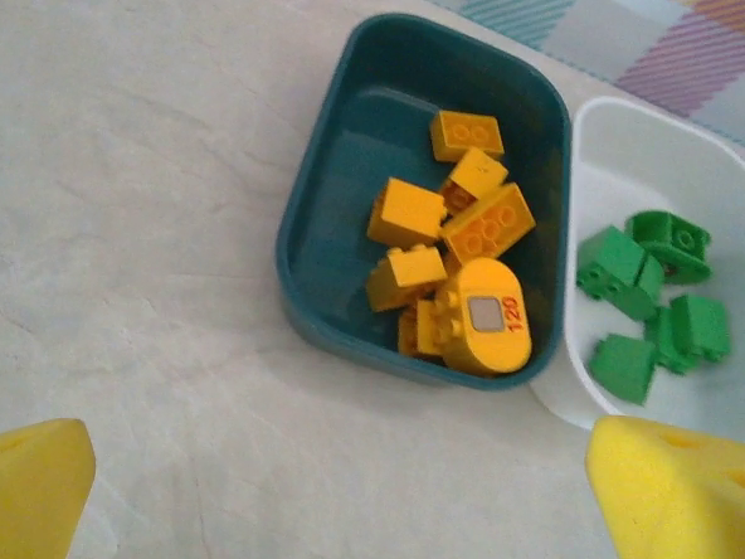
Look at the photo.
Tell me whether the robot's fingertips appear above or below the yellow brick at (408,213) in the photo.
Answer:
The robot's fingertips appear below the yellow brick at (408,213) in the photo.
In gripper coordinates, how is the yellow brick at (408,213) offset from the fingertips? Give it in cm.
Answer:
In the gripper's frame, the offset from the fingertips to the yellow brick at (408,213) is 4.6 cm to the right, 4.0 cm down and 22.6 cm forward.
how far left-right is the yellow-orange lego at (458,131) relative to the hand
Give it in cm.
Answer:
9.2 cm to the right.
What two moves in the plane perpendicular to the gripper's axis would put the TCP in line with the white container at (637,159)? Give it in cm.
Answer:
Go 24.7 cm to the right and 3.0 cm down.
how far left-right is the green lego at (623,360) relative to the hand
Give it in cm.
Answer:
19.0 cm to the right.
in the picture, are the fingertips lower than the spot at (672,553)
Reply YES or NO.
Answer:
NO.
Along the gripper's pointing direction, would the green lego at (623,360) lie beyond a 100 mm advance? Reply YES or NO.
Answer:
YES.
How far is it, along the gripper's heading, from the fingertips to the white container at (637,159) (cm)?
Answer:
32.6 cm along the approach axis.
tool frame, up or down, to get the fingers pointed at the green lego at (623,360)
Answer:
In the gripper's own frame, pointing straight at the green lego at (623,360) requires the gripper to move down.
